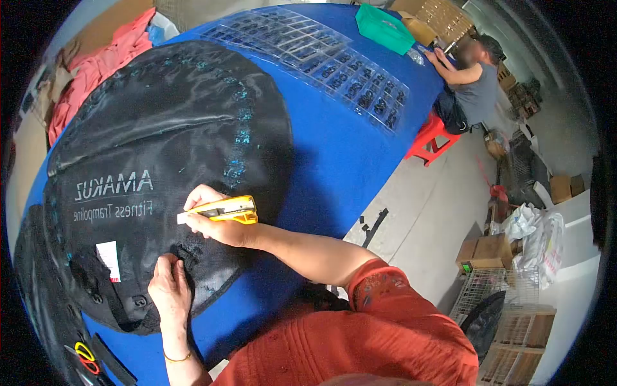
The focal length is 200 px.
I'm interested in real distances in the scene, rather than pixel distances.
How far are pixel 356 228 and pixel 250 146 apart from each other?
0.99 meters

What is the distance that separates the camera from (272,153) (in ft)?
1.37

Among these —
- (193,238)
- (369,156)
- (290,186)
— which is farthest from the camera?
(369,156)

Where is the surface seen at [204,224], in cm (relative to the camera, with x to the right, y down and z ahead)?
(-15.3, 3.6, 26.8)

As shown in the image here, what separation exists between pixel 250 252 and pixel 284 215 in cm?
10.4

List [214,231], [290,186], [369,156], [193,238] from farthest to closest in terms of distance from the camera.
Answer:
[369,156]
[290,186]
[193,238]
[214,231]

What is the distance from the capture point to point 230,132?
40.7 centimetres

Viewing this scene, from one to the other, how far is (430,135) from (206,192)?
1.68 metres

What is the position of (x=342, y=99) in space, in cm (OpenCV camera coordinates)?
(11.0, -30.5, 52.6)

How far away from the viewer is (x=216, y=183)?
0.38 meters

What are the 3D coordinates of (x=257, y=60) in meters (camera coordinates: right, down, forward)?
(-0.157, -0.459, 0.507)

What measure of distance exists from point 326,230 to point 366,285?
167 millimetres

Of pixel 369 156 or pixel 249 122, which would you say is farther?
pixel 369 156

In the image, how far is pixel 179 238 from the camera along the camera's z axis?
326 millimetres

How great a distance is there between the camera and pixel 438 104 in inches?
37.98

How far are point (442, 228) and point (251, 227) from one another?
1.62m

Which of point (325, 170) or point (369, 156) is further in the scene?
point (369, 156)

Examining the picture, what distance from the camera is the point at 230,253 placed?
1.156ft

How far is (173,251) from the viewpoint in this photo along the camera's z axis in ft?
1.03

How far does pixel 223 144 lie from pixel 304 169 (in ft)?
0.63

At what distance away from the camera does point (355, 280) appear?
316 millimetres

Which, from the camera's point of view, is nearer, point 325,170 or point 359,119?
point 325,170

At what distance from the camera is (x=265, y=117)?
1.434 feet
